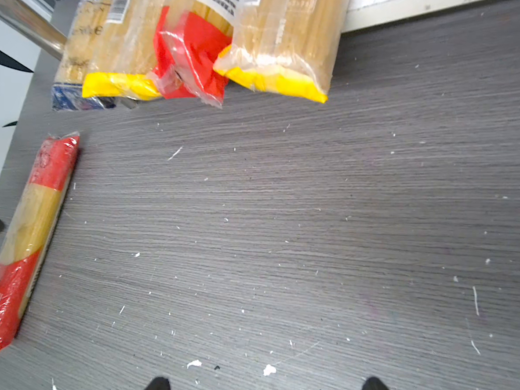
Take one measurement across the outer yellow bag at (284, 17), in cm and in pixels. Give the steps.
Actual size ~ 7.0 cm
Endpoints: (238, 7), (341, 30)
Size in the image = sqrt((341 - 238)**2 + (30 - 7)**2) = 106 px
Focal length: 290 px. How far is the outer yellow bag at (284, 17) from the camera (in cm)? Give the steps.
Distance = focal length * actual size / size in the image = 290 * 7.0 / 106 = 19.2 cm
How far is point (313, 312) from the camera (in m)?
0.229
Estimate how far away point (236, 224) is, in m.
0.280
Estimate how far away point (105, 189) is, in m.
0.383
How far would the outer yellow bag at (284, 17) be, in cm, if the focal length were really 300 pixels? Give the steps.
Distance = focal length * actual size / size in the image = 300 * 7.0 / 106 = 19.8 cm
